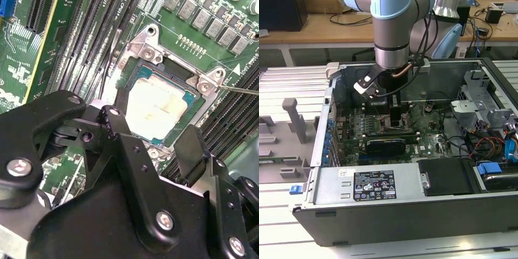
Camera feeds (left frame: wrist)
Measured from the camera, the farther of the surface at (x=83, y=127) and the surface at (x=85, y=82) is the surface at (x=85, y=82).
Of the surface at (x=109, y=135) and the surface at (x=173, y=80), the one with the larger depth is the surface at (x=173, y=80).
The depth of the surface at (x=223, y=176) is 111 millimetres.
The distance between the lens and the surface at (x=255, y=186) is 110 millimetres.
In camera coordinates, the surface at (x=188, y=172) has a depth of 127 millimetres.
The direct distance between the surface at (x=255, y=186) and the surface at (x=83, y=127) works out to 94 millimetres.
